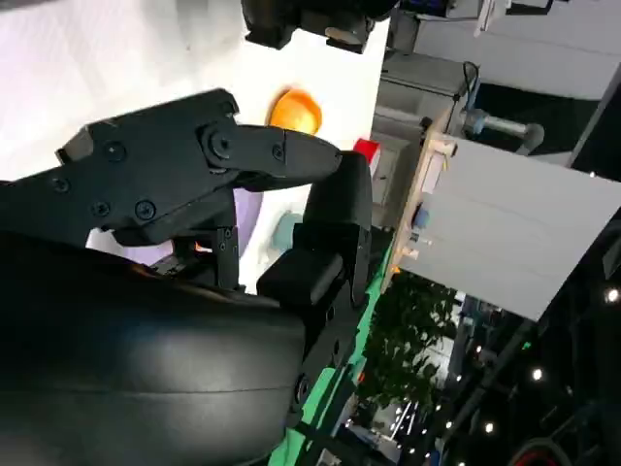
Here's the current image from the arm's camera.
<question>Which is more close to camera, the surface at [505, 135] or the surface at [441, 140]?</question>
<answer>the surface at [441, 140]</answer>
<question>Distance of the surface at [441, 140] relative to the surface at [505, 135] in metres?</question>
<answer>about 0.94 m</answer>
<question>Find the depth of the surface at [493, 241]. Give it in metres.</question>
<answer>about 2.28 m</answer>
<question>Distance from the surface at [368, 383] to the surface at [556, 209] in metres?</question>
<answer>about 2.66 m</answer>
